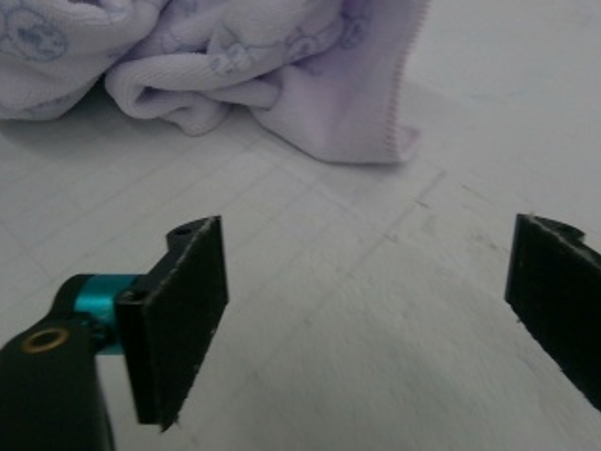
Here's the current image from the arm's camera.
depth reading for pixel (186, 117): 7.7 in
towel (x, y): (237, 57)
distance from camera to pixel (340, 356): 5.2 in
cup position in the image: not visible
